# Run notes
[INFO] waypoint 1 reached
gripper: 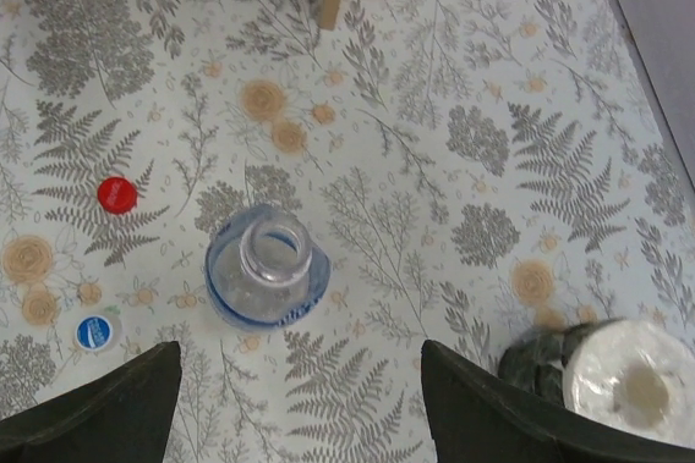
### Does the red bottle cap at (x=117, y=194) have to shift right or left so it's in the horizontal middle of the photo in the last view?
right

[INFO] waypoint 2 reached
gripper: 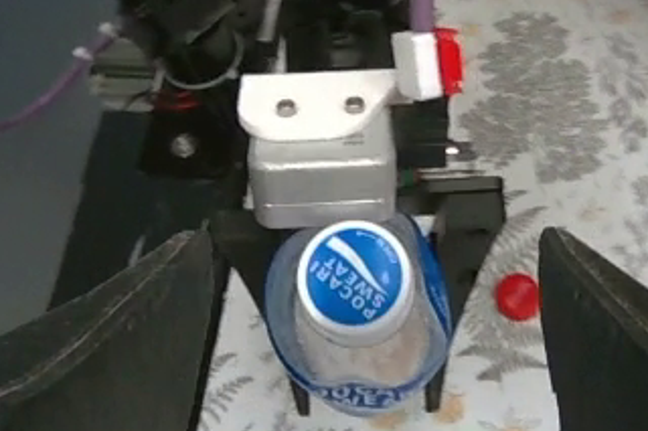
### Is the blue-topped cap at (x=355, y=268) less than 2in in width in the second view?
yes

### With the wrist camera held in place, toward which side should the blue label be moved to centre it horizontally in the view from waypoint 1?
right

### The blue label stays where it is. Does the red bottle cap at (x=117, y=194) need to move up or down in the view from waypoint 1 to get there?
down

